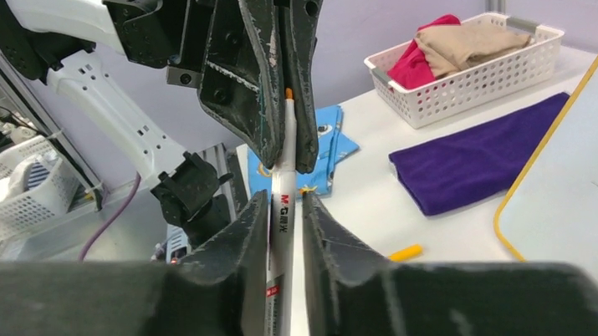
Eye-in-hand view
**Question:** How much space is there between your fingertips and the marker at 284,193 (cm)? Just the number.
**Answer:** 1.2

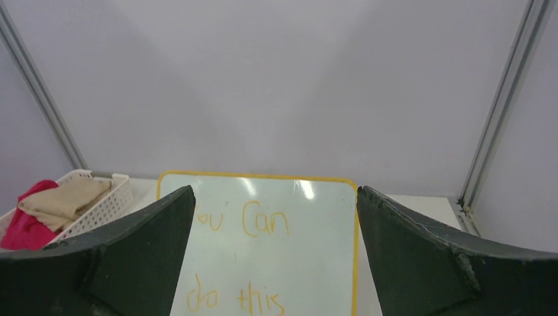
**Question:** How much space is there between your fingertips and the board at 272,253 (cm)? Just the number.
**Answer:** 32.5

